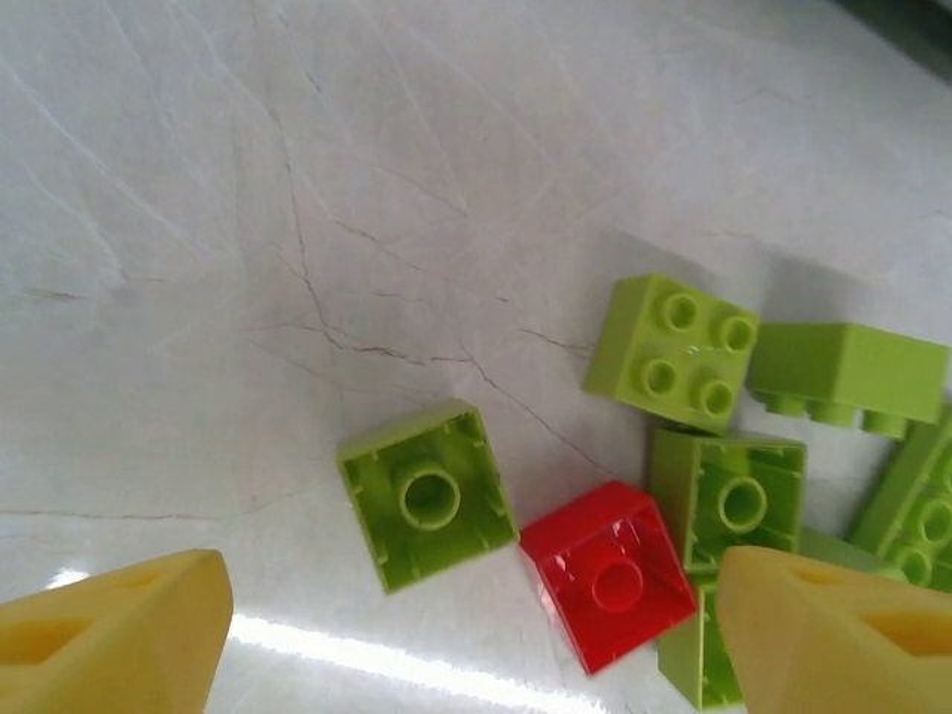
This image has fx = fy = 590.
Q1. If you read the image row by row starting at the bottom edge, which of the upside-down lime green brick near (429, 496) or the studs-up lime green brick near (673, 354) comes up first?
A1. The upside-down lime green brick.

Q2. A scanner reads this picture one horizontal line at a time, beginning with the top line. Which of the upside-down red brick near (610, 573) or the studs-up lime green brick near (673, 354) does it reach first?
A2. The studs-up lime green brick.

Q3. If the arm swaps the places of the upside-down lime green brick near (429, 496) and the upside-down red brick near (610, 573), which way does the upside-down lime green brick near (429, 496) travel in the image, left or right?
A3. Right.

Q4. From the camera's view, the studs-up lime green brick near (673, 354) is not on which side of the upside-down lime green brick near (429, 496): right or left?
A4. Left.

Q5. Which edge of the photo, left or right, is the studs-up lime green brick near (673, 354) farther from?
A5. Left.

